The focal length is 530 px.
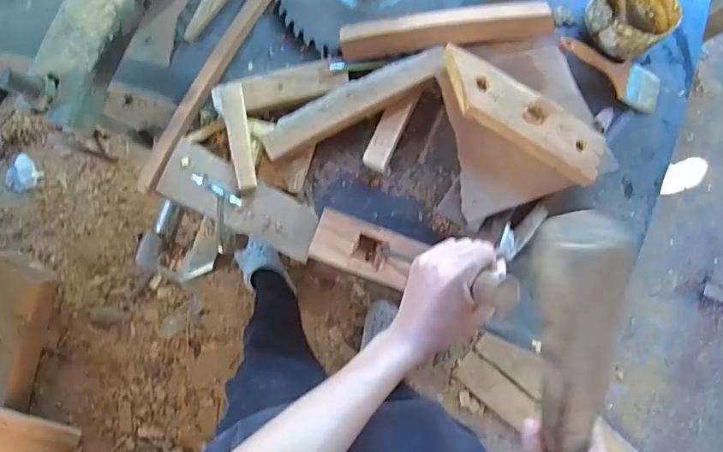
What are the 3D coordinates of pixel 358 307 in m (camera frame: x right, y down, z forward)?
(-0.008, 0.221, 1.428)

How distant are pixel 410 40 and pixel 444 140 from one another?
14.9cm

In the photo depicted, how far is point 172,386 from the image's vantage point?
4.606 ft

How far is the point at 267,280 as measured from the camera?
1316 mm

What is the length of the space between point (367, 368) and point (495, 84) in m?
0.379

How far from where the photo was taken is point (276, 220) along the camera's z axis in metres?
0.703

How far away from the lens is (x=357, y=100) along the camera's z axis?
0.693 meters

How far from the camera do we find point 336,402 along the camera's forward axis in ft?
1.440

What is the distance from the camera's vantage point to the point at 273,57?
0.749m

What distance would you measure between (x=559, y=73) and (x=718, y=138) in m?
1.167

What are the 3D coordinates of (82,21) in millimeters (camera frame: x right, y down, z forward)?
(-315, -251, 517)

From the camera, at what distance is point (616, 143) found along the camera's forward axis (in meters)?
0.714

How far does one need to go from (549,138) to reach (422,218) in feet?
0.684

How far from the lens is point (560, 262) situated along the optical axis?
1.047 ft

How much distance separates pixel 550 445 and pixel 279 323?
70.4 cm

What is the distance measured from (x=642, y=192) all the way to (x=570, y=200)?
0.427 ft

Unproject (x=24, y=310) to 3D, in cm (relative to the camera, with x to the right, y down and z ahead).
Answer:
(-96.0, 19.6, 126.7)

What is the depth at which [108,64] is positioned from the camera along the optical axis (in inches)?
20.64
